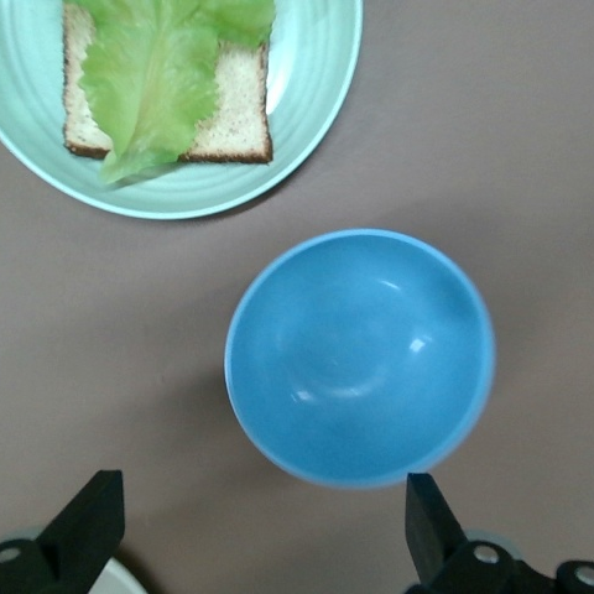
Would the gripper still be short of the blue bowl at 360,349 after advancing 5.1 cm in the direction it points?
Yep.
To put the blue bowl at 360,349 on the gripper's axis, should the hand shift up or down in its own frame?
Up.
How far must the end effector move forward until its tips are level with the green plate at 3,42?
95 mm.
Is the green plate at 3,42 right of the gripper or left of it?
Left.
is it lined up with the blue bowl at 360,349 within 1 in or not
Nope.
